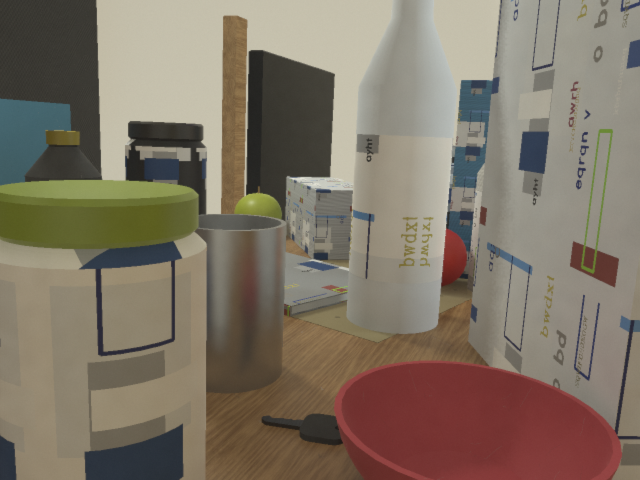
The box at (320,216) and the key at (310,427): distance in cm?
40.4

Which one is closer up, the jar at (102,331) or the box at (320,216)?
jar

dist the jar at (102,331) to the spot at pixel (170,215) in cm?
4.1

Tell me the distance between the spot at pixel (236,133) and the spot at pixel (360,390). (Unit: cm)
313.0

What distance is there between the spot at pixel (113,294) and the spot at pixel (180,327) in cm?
2.7

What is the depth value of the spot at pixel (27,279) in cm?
16.7

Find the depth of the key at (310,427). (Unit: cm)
28.9

